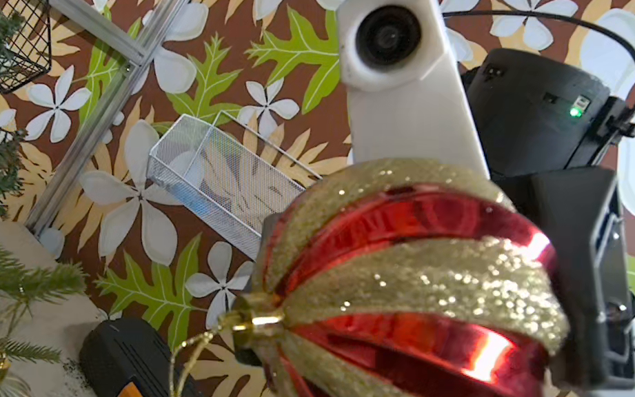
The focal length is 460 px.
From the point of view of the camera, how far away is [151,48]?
83.7 cm

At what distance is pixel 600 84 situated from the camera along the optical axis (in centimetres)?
25.3

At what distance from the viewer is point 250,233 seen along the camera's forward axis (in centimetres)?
67.3

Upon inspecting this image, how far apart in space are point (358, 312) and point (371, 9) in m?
0.115

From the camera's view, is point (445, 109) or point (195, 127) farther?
point (195, 127)

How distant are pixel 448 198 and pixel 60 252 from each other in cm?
93.8

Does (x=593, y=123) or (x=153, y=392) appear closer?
(x=593, y=123)

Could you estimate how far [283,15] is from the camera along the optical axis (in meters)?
0.819

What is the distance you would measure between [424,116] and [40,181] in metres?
0.843

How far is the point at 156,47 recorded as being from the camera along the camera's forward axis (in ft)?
2.792

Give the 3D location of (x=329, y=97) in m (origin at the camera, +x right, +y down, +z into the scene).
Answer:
(0.008, -0.151, 0.797)

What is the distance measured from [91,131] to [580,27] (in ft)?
2.555

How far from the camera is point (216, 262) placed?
2.654 feet

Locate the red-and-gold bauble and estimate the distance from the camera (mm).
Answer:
[409,316], 100 mm

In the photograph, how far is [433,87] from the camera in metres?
0.188

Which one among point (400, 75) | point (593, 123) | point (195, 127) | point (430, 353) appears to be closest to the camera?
point (430, 353)

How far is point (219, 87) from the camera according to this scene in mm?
829

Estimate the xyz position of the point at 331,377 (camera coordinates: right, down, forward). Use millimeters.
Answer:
(2, 36, 101)
